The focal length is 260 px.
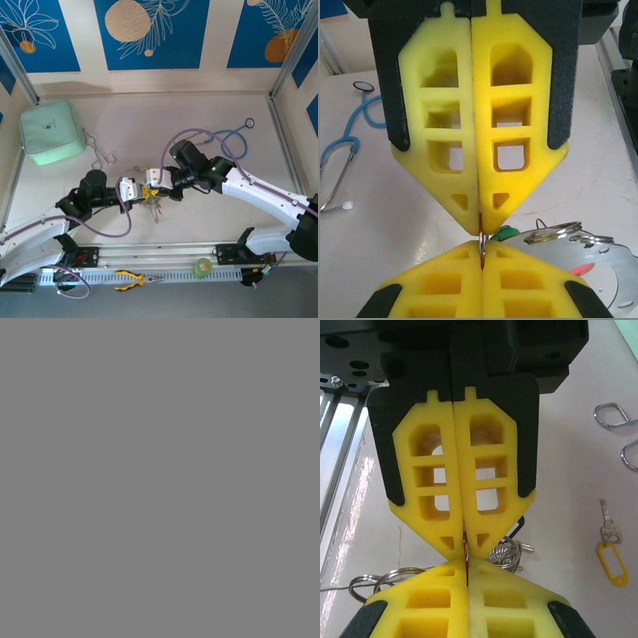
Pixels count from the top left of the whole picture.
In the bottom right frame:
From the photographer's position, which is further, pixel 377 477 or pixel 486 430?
pixel 377 477

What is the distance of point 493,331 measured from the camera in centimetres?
7.6

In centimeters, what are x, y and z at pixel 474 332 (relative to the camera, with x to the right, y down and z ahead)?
(-0.1, -4.3, 7.5)

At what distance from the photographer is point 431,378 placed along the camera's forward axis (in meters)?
0.080

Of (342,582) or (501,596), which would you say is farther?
(342,582)

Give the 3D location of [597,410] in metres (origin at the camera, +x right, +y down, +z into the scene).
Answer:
(0.162, -0.094, 0.366)

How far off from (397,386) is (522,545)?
238mm

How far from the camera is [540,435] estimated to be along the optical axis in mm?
338

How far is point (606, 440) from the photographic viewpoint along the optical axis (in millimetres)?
353

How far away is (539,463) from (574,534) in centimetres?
9.2

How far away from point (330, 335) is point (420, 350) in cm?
2.6

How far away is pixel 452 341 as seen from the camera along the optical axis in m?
0.075

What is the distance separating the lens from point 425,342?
78mm

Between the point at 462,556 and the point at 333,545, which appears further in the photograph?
the point at 333,545

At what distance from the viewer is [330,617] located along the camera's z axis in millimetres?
230

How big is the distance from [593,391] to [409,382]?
1.202ft

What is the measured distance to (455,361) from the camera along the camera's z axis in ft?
0.252
